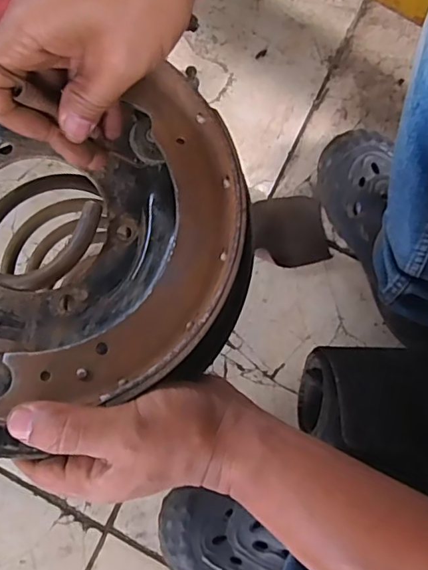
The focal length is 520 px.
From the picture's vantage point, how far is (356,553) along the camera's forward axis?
0.25 meters

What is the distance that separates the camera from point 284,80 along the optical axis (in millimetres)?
698

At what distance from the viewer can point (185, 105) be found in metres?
0.32

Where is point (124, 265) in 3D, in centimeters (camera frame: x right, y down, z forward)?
(-5.7, -1.3, 32.2)

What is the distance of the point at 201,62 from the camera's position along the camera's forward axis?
67.8 centimetres

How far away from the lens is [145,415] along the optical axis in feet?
0.84

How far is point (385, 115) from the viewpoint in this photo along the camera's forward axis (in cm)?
70.8

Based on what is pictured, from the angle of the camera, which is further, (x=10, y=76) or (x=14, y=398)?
(x=14, y=398)

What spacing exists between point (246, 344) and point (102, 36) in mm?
459

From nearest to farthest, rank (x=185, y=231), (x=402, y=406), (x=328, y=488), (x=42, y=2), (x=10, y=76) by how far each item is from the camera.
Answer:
(x=42, y=2)
(x=10, y=76)
(x=328, y=488)
(x=185, y=231)
(x=402, y=406)

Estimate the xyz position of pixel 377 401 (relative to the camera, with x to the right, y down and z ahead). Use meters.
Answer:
(0.126, 0.090, 0.438)

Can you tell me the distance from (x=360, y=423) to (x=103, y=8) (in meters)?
0.37

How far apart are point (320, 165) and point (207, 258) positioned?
39.5 cm

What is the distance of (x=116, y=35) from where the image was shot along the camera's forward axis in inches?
8.52

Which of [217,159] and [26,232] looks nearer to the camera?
[217,159]

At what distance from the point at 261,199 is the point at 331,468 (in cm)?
43.5

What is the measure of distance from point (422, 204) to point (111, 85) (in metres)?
0.29

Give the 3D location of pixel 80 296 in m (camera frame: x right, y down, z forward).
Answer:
(-0.083, 0.007, 0.312)

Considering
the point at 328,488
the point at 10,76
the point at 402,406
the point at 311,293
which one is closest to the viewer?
the point at 10,76

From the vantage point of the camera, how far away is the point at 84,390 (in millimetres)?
271

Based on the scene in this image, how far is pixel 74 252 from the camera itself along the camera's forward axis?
312 millimetres

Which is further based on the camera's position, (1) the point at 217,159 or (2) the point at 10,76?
(1) the point at 217,159

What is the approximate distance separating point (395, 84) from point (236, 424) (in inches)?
23.71
